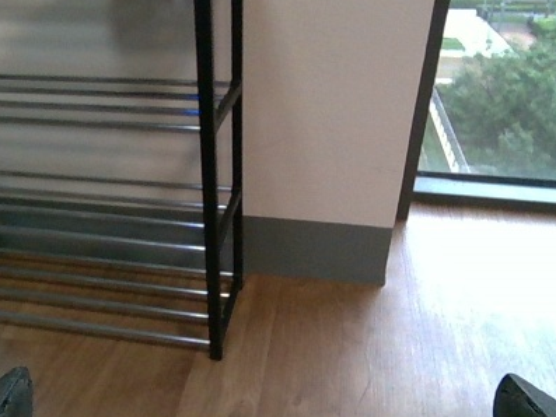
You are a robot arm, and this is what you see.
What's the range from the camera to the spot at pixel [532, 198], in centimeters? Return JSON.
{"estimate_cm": 125.8}
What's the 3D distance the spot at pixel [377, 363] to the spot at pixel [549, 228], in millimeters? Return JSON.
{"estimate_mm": 583}
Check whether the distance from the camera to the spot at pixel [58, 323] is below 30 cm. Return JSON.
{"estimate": false}
